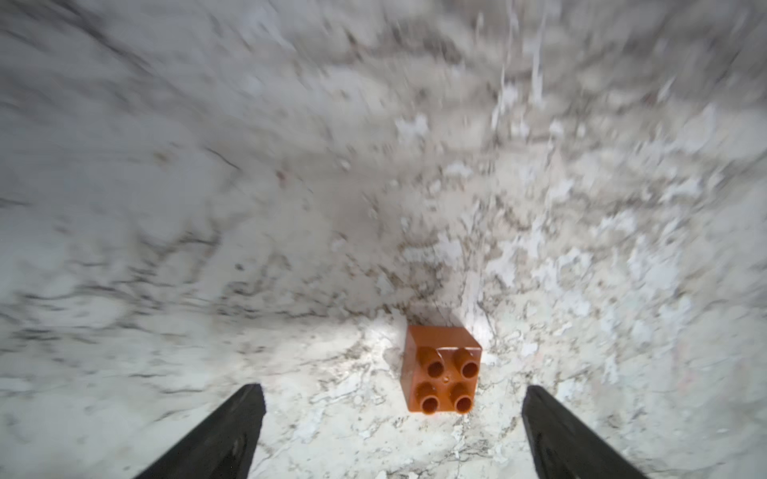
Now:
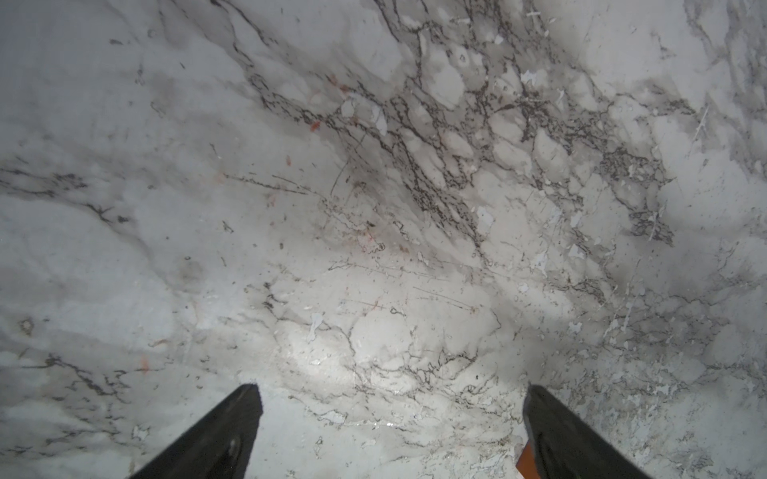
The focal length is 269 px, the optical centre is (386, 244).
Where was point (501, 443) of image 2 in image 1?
[354, 348]
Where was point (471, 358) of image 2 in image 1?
[215, 233]
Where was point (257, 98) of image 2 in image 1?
out of view
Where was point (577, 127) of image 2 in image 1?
out of view
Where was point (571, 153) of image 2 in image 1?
out of view
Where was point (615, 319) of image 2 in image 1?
[505, 81]
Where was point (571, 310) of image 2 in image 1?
[386, 93]
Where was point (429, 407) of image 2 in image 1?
[180, 327]
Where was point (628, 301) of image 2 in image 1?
[522, 37]
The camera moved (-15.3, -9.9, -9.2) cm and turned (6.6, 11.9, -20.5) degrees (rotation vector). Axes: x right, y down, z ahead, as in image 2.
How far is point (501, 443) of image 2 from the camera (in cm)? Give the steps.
Match in image 1: (354, 348)
Lens distortion: small, but non-square pixels can throw off triangulation
Estimated depth ≈ 21.5 cm
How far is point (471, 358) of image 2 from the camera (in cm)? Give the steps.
Match in image 1: (215, 233)
Lens distortion: small
With the camera's turn undone = (215, 233) rotated by (-6.6, -11.9, 20.5) degrees = (140, 184)
Shift in x = 140 - 471 = -331 px
Pixels from centre = 140 - 386 = -246 px
Depth = (focal length · move right - pixels from centre · move ahead) / shift = (269 · (-15.3) - (-246) · (-9.2)) / (-331) = (-4115.7 - 2263.2) / (-331) = -6378.9 / (-331) = 19.3 cm
